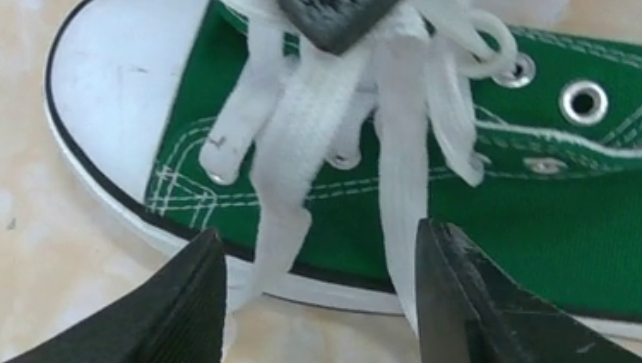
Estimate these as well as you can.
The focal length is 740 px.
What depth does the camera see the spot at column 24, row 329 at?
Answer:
9.5 inches
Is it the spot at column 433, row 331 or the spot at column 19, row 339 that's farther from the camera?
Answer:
The spot at column 19, row 339
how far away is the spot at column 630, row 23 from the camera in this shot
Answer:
8.9 inches
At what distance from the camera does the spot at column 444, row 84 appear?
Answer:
5.9 inches
